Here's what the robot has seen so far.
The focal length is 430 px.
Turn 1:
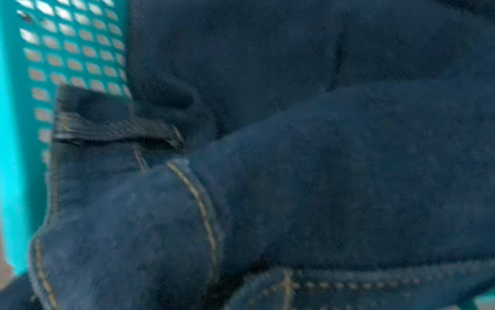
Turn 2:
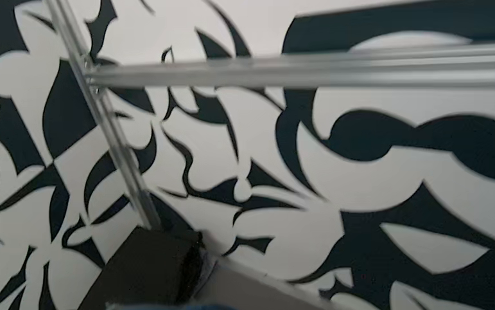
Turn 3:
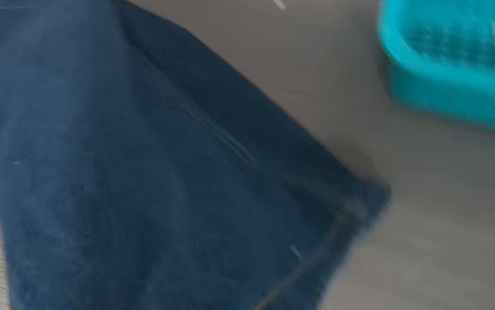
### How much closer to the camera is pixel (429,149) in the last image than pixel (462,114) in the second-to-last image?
10.7cm

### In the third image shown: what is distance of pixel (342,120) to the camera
About 42.1cm

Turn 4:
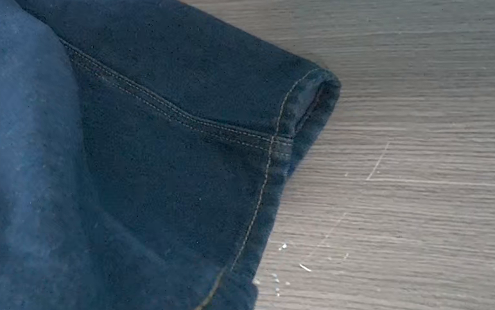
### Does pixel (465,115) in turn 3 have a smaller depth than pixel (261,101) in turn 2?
Yes

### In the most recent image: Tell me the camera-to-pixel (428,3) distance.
About 33.6cm

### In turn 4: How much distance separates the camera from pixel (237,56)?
About 32.5cm

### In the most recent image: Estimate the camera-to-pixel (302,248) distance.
About 30.8cm

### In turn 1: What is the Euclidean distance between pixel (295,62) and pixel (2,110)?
About 14.1cm

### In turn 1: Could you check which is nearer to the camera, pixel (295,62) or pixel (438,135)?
Pixel (438,135)

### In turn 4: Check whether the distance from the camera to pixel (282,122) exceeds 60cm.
No

